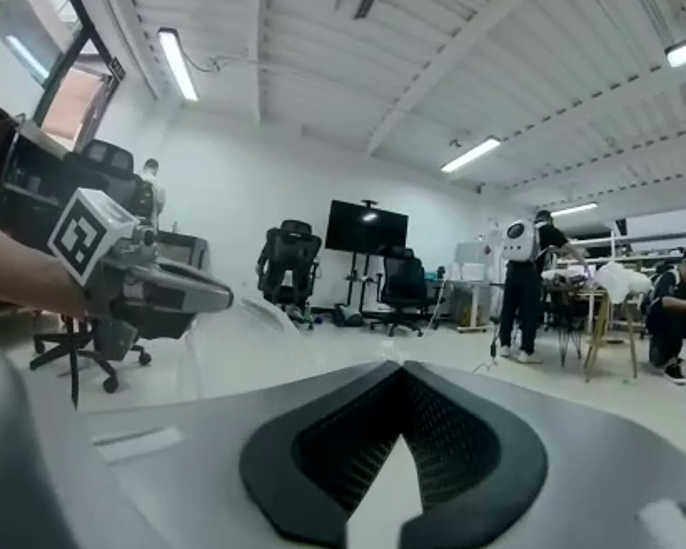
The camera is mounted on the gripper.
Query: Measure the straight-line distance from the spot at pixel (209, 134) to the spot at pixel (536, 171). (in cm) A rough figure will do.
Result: about 564 cm
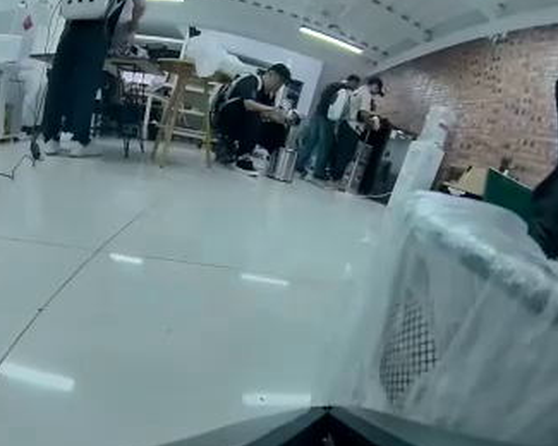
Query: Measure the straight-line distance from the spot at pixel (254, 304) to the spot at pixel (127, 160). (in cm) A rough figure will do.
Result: about 187 cm
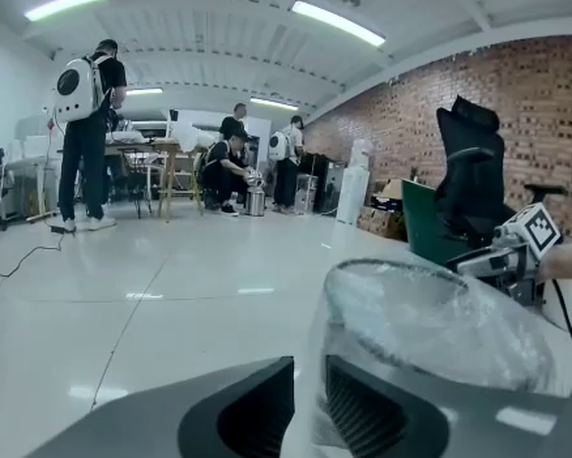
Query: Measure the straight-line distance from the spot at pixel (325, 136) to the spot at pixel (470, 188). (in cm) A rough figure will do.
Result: about 456 cm
